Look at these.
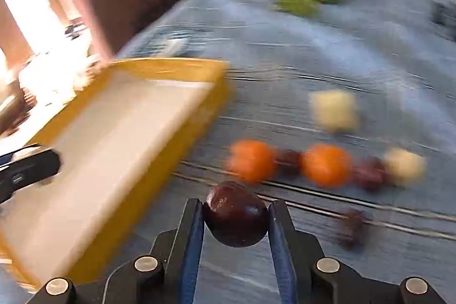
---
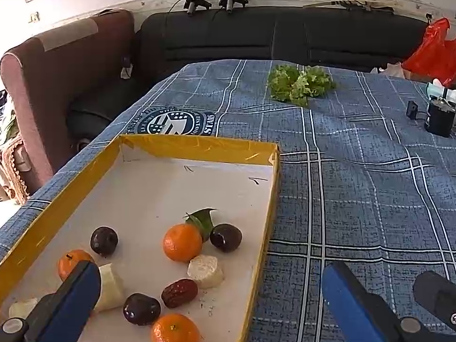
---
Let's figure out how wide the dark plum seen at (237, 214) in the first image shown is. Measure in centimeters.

2.8 cm

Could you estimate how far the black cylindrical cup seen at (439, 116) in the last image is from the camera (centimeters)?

39.4 cm

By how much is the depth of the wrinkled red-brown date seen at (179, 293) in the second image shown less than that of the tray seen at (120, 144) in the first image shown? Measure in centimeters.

11.6 cm

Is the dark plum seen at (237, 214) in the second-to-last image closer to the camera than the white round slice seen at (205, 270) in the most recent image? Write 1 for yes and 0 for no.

1

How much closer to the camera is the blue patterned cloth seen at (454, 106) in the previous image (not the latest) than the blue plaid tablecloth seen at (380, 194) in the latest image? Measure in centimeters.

8.7 cm

